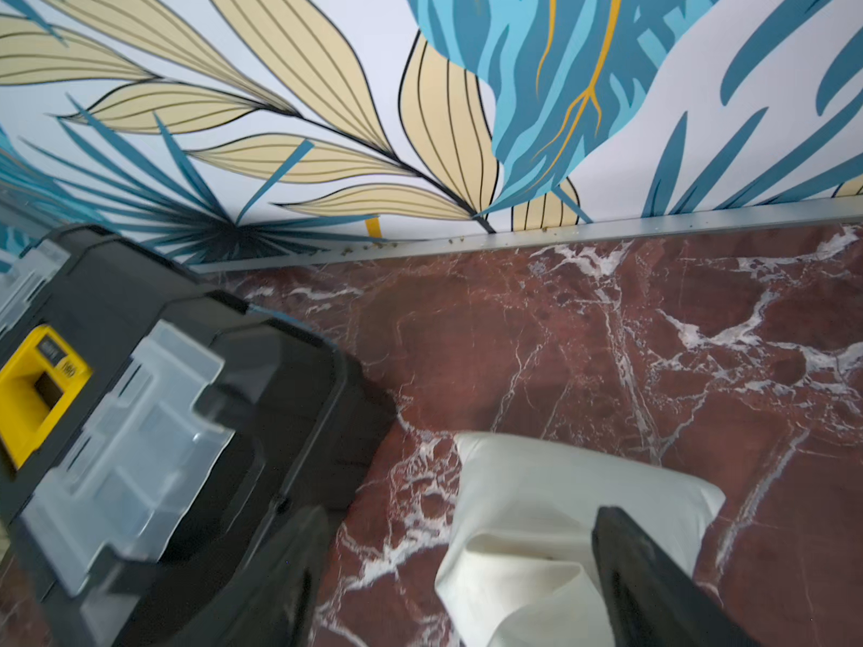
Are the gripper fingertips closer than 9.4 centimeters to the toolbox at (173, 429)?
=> no
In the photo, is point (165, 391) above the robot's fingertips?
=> yes
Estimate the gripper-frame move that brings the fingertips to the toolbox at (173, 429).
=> left 16.6 centimeters, down 6.0 centimeters, forward 9.7 centimeters
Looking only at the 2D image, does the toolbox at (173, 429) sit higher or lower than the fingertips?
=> higher
